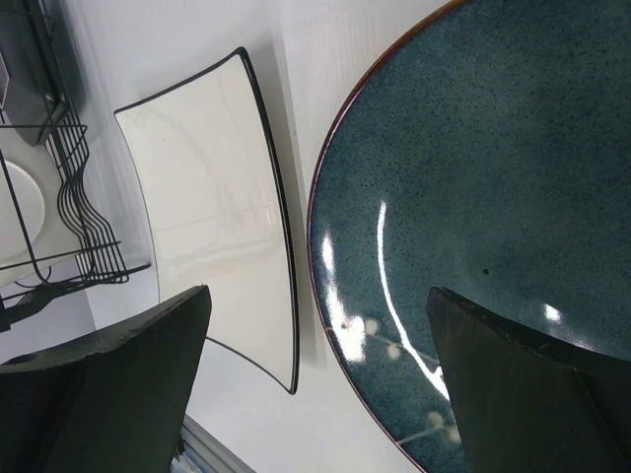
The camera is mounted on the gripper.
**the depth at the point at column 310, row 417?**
11.5 inches

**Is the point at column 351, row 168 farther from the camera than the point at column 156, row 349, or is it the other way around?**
The point at column 351, row 168

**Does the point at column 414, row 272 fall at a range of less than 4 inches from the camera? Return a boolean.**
False

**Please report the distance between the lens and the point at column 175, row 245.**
14.2 inches

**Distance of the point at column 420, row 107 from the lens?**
6.0 inches

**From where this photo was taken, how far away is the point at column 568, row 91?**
4.8 inches

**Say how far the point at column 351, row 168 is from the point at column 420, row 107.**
1.7 inches

